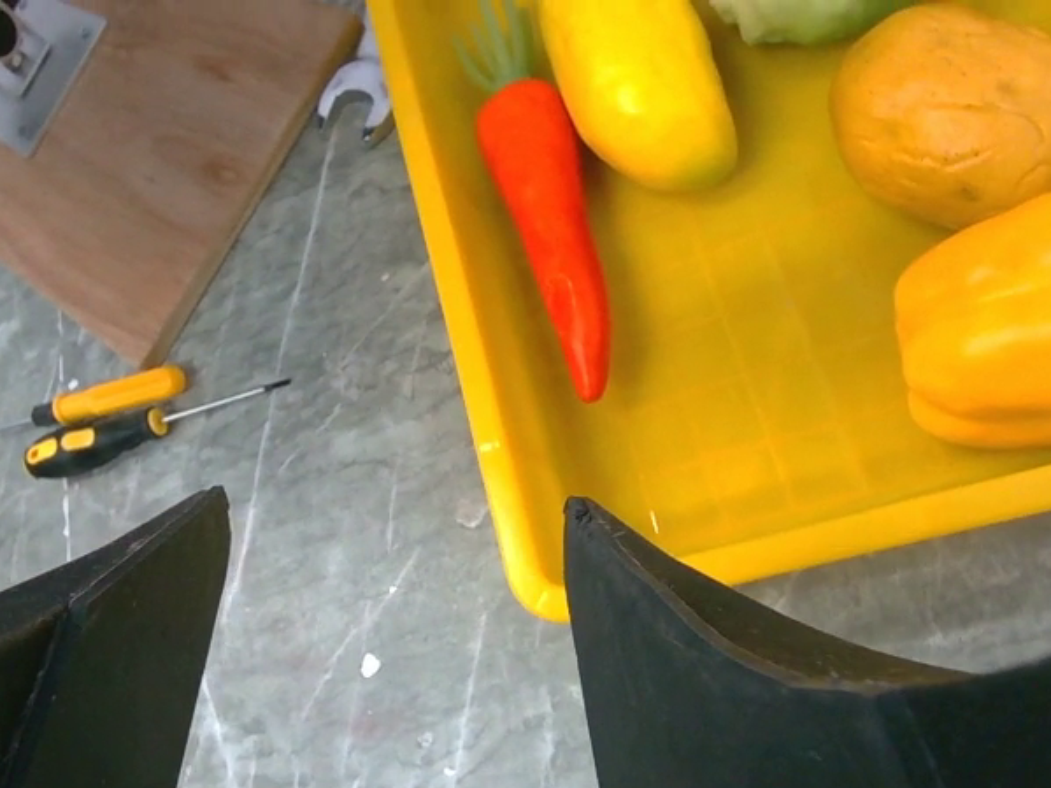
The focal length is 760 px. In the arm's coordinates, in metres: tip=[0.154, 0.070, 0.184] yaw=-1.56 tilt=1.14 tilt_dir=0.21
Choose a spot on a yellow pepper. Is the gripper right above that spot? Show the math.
Yellow pepper: at (1023, 297)
Spot straight below the gripper: (585, 558)
Offset right in the image ≈ 0.142 m
Offset up in the image ≈ 0.067 m
Image right, in the arm's axes = (cos(yaw), sin(yaw)) = (cos(-1.56), sin(-1.56)) = (0.011, -1.000)
Image up, in the arm's axes = (-sin(yaw), cos(yaw)) = (1.000, 0.011)
Move = offset right * image right + offset up * image up = 0.142 * (0.011, -1.000) + 0.067 * (1.000, 0.011) = (0.069, -0.141) m
New position = tip + move = (0.154, 0.070) + (0.069, -0.141) = (0.223, -0.071) m
Length of the move = sqrt(0.069^2 + (-0.141)^2) = 0.157 m
Lined up (within 0.02 m)? 0.157 >= 0.02, so no
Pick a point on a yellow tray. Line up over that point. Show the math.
Yellow tray: at (750, 448)
Spot straight below the gripper: (585, 558)
Offset right in the image ≈ 0.065 m
Offset up in the image ≈ 0.040 m
Image right, in the arm's axes = (cos(yaw), sin(yaw)) = (cos(-1.56), sin(-1.56)) = (0.011, -1.000)
Image up, in the arm's axes = (-sin(yaw), cos(yaw)) = (1.000, 0.011)
Move = offset right * image right + offset up * image up = 0.065 * (0.011, -1.000) + 0.040 * (1.000, 0.011) = (0.041, -0.065) m
New position = tip + move = (0.154, 0.070) + (0.041, -0.065) = (0.195, 0.005) m
Length of the move = sqrt(0.041^2 + (-0.065)^2) = 0.077 m
Lined up to begin with (within 0.02 m)? 0.077 >= 0.02, so no
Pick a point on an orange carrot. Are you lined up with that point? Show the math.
Orange carrot: at (523, 123)
Spot straight below the gripper: (585, 558)
Offset right in the image ≈ -0.008 m
Offset up in the image ≈ 0.175 m
Image right, in the arm's axes = (cos(yaw), sin(yaw)) = (cos(-1.56), sin(-1.56)) = (0.011, -1.000)
Image up, in the arm's axes = (-sin(yaw), cos(yaw)) = (1.000, 0.011)
Move = offset right * image right + offset up * image up = -0.008 * (0.011, -1.000) + 0.175 * (1.000, 0.011) = (0.175, 0.010) m
New position = tip + move = (0.154, 0.070) + (0.175, 0.010) = (0.329, 0.080) m
Length of the move = sqrt(0.175^2 + 0.010^2) = 0.175 m
Lined up (within 0.02 m)? 0.175 >= 0.02, so no
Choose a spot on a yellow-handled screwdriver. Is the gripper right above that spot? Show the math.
Yellow-handled screwdriver: at (74, 451)
Spot straight below the gripper: (585, 558)
Offset right in the image ≈ -0.259 m
Offset up in the image ≈ 0.058 m
Image right, in the arm's axes = (cos(yaw), sin(yaw)) = (cos(-1.56), sin(-1.56)) = (0.011, -1.000)
Image up, in the arm's axes = (-sin(yaw), cos(yaw)) = (1.000, 0.011)
Move = offset right * image right + offset up * image up = -0.259 * (0.011, -1.000) + 0.058 * (1.000, 0.011) = (0.055, 0.260) m
New position = tip + move = (0.154, 0.070) + (0.055, 0.260) = (0.209, 0.330) m
Length of the move = sqrt(0.055^2 + 0.260^2) = 0.266 m
Lined up (within 0.02 m)? 0.266 >= 0.02, so no
